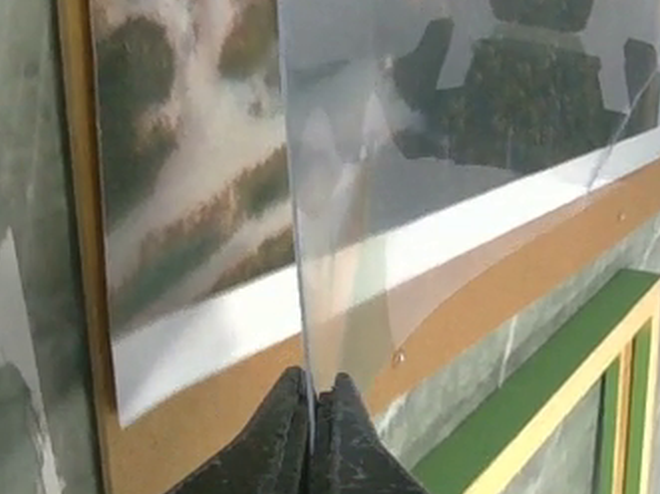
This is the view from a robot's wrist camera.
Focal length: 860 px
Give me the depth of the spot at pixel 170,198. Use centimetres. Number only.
15.7
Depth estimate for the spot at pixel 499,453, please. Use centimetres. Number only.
27.7
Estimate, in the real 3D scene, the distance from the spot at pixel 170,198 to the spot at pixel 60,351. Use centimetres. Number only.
3.3
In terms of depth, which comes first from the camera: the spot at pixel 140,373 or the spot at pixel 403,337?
spot at pixel 140,373
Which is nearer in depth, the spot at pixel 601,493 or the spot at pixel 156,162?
spot at pixel 156,162
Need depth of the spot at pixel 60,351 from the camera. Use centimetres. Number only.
14.8
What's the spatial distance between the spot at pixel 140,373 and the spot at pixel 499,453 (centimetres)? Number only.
15.4
